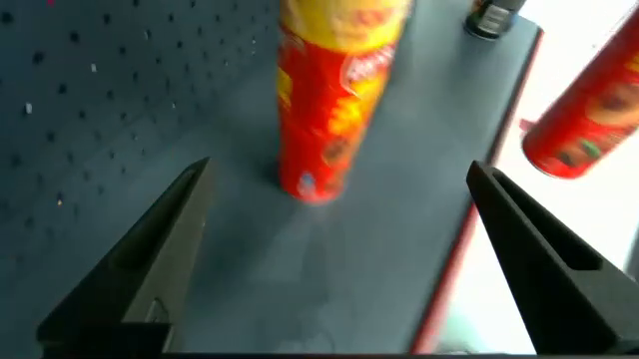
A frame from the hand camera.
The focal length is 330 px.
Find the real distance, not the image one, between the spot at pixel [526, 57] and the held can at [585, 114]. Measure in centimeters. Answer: 25.3 cm
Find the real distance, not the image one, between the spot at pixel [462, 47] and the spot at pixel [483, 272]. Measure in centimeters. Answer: 32.6 cm
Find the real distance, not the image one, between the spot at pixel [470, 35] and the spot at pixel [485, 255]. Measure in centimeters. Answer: 34.4 cm
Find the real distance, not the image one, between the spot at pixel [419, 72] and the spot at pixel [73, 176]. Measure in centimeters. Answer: 39.4 cm
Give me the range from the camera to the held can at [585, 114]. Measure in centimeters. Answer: 25.9 cm
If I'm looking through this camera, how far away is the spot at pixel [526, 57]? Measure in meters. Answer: 0.462 m
